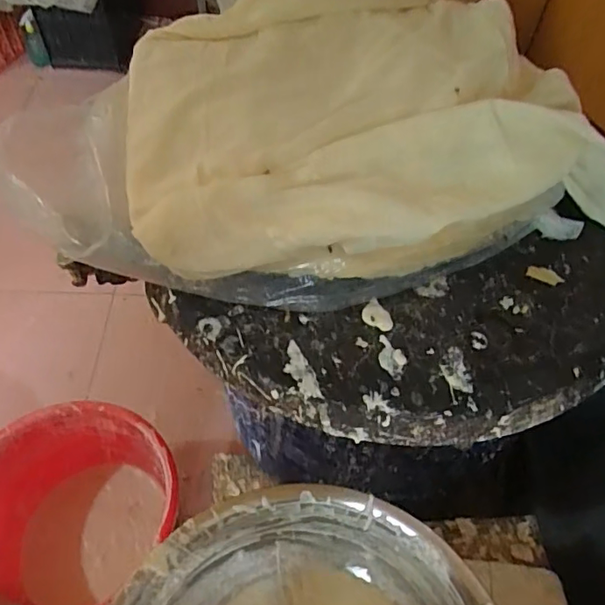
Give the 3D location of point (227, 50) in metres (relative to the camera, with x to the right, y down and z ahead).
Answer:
(-0.098, -0.330, 0.690)

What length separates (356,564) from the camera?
0.62 meters

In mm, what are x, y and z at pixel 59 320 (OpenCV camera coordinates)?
(-705, 52, 1581)

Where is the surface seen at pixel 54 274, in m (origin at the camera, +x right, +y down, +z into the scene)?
(-0.720, -0.083, 1.574)

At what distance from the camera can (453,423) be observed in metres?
0.51

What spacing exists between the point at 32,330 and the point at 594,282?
1.49 meters

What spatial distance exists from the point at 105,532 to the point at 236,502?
690 millimetres

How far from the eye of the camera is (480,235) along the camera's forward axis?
52.4 centimetres

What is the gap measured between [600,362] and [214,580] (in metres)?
0.47

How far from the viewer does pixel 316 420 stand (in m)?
0.53

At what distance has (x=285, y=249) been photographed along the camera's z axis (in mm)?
506

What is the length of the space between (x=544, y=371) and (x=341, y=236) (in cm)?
24.4

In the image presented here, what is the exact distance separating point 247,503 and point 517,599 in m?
0.34

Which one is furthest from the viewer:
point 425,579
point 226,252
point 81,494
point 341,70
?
point 81,494

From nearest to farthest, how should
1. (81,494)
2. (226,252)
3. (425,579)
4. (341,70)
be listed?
(226,252)
(425,579)
(341,70)
(81,494)

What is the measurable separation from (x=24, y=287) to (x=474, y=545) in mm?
1415

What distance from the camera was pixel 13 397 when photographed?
1.36 metres

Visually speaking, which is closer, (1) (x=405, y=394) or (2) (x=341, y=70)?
(1) (x=405, y=394)

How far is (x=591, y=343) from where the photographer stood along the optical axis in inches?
21.34

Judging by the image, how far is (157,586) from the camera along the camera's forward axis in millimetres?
526

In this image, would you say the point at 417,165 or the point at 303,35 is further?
the point at 303,35

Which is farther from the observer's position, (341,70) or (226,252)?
(341,70)

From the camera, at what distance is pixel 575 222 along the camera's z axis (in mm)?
582
